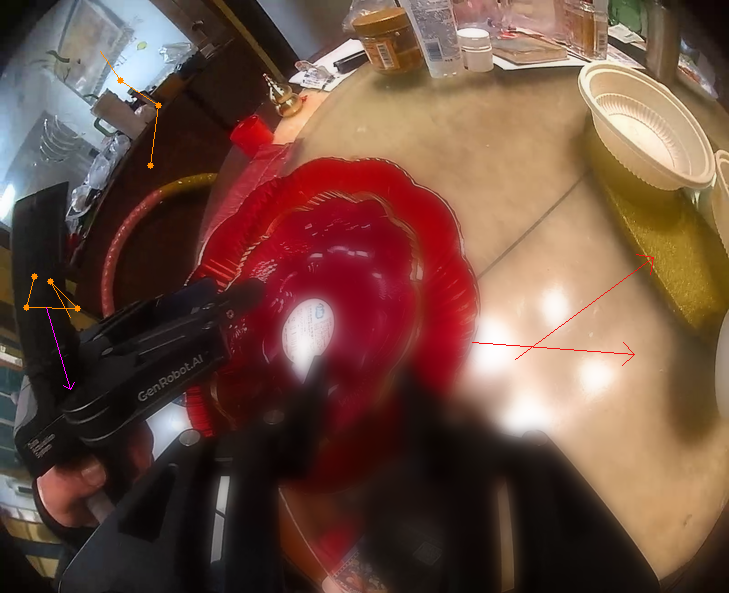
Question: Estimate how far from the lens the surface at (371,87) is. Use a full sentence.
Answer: Measured from the camera, the surface at (371,87) is 31.0 cm away.

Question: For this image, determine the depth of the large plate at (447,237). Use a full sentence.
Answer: The camera is separated from the large plate at (447,237) by 12.8 cm.

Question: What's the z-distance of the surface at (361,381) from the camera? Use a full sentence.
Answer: From the lens, the surface at (361,381) is about 15.1 cm away.

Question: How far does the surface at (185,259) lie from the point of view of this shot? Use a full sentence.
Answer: The range from the camera to the surface at (185,259) is 88.2 cm.

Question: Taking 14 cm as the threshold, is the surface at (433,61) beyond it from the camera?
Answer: Yes

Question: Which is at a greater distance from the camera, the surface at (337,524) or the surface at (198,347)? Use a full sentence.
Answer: Comparing how far the surface at (337,524) and the surface at (198,347) are from the camera, the farther is the surface at (337,524).

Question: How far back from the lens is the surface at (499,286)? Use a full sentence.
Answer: In camera coordinates, the surface at (499,286) has a depth of 18.3 cm.

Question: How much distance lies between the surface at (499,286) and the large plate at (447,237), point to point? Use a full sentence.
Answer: The Euclidean distance from the surface at (499,286) to the large plate at (447,237) measures 8.2 cm.

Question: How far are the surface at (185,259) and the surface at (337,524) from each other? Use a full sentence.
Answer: The actual distance between the surface at (185,259) and the surface at (337,524) is close to 100.6 cm.

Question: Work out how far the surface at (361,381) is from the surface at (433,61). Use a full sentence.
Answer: The 3D distance between the surface at (361,381) and the surface at (433,61) comes to 32.1 cm.

